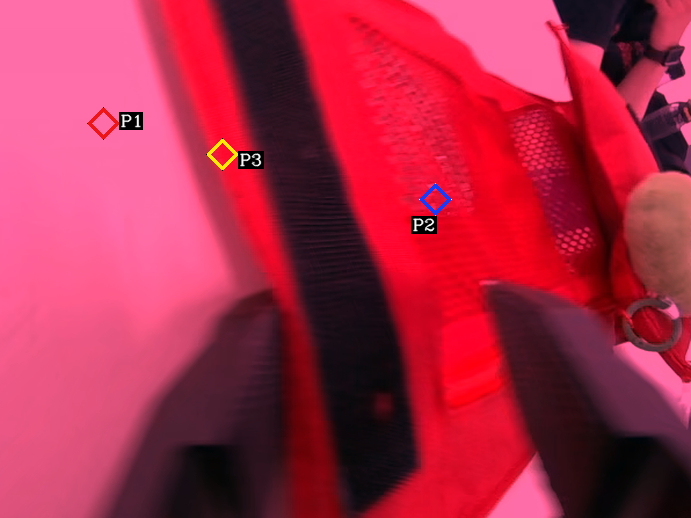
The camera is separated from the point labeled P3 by 94 mm.
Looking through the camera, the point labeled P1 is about 91 mm away.
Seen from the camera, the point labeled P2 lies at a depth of 141 mm.
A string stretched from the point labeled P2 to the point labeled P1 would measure 92 mm.
